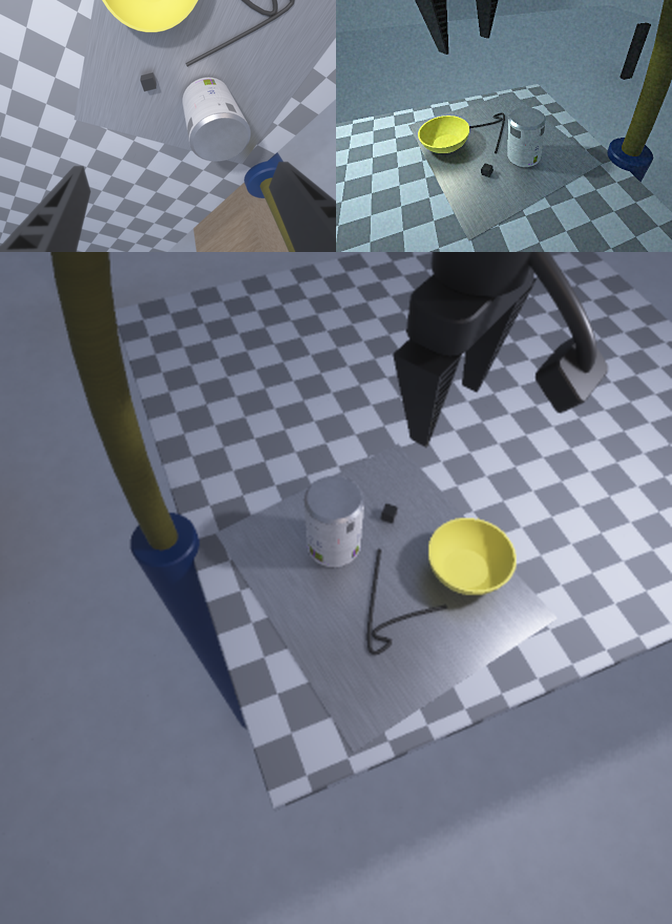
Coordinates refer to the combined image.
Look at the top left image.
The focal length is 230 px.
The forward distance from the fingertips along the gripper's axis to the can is 13.8 cm.
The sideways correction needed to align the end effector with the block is 2.6 cm to the left.
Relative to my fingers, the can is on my right.
